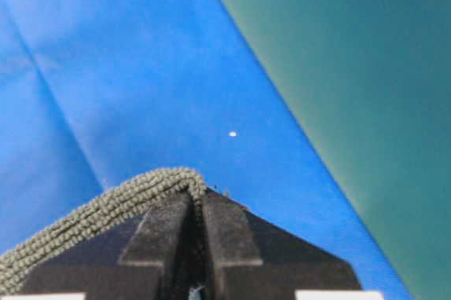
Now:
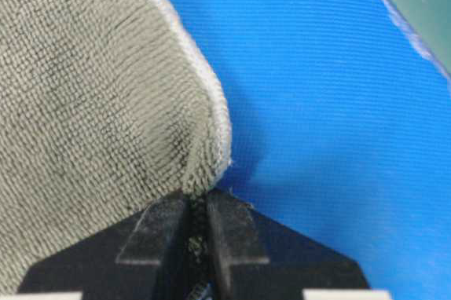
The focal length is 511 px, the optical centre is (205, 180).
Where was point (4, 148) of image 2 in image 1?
out of view
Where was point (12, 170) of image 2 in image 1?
out of view
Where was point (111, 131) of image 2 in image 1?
out of view
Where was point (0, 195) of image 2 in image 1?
out of view
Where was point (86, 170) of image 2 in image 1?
out of view
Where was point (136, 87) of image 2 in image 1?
out of view
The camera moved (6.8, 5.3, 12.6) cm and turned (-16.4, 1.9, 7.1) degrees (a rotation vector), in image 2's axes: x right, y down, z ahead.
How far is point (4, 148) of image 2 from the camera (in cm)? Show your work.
In image 1: out of view, so can't triangulate
Depth ≈ 16.8 cm
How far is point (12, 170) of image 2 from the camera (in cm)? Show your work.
In image 1: out of view, so can't triangulate
Depth ≈ 16.8 cm
